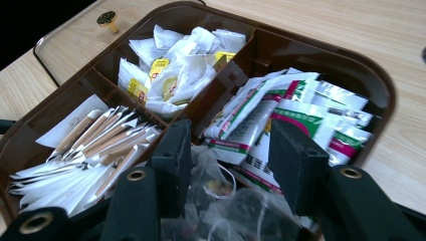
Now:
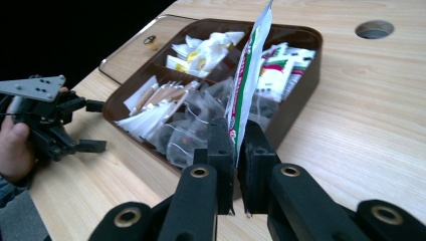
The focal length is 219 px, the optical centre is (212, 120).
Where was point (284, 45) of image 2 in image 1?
[314, 80]
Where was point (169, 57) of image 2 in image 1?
[122, 63]
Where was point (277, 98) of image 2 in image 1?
hidden
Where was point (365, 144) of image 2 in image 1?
out of view
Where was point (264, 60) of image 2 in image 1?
[276, 102]
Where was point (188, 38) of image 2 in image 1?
[157, 30]
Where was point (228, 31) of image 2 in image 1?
[220, 29]
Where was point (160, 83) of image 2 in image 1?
[107, 103]
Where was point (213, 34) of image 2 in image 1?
[197, 29]
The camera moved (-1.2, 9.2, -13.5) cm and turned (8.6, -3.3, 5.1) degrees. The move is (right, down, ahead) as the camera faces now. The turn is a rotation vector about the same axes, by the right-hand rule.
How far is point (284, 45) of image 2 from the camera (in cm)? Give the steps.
In image 1: (314, 80)
Lens distortion: small
With the camera's turn undone = (314, 80) rotated by (-8.6, 3.3, -5.1) degrees = (325, 103)
Disparity in y = 103 - 45 = 58 px
Pixels from centre = 103 - 120 = -17 px
Depth = (focal length × move down - pixels from centre × move ahead) / disparity = (219 × 9.2 - (-17) × (-13.5)) / 58 = (2014.8 - 229.5) / 58 = 1785.3 / 58 = 30.8 cm
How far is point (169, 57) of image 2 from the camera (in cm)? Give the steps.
In image 1: (122, 63)
Lens distortion: small
With the camera's turn undone = (122, 63) rotated by (-8.6, 3.3, -5.1) degrees = (135, 105)
Disparity in y = 105 - 57 = 48 px
Pixels from centre = 105 - 120 = -15 px
Depth = (focal length × move down - pixels from centre × move ahead) / disparity = (219 × 9.2 - (-15) × (-13.5)) / 48 = (2014.8 - 202.5) / 48 = 1812.3 / 48 = 37.8 cm
